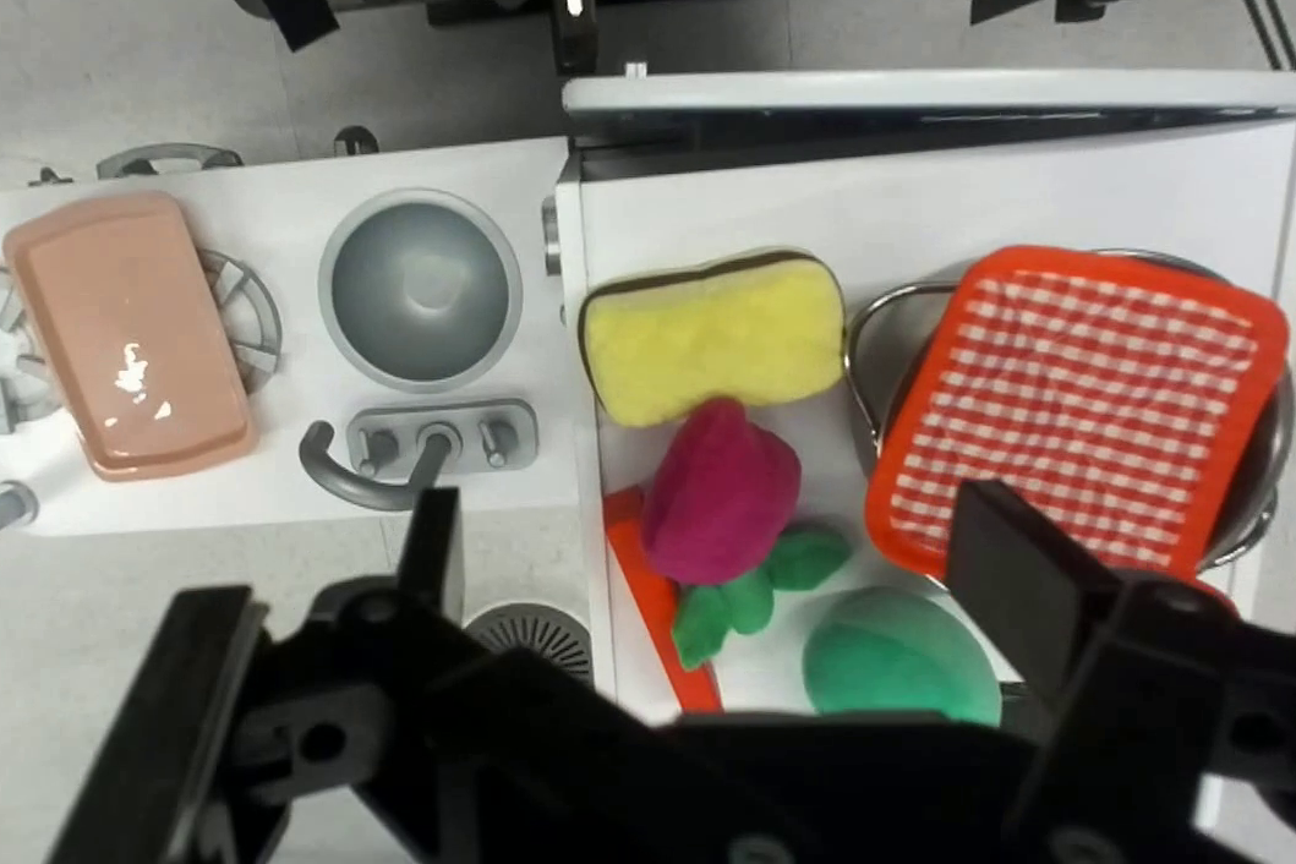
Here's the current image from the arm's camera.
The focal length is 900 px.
Operator: Distance of the sink bowl at (422, 296) from the lens, in m?
Robot: Around 0.759 m.
Operator: What would the pink tray at (122, 275) measure tip to tip, in m?
Robot: Around 0.230 m.
Operator: Calculate the distance from the pink tray at (122, 275) to the layered block at (714, 339). I need it in m.
Robot: Around 0.588 m.
